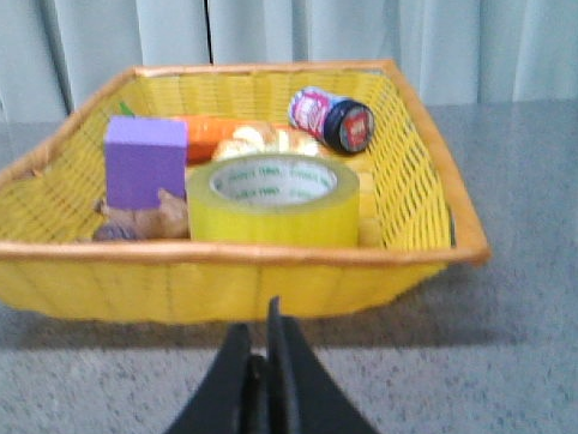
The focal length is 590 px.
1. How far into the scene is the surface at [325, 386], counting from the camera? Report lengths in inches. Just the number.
3
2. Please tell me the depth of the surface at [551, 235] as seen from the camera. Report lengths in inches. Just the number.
17
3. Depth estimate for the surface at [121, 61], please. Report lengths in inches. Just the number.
30
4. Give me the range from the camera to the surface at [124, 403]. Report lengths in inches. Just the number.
11
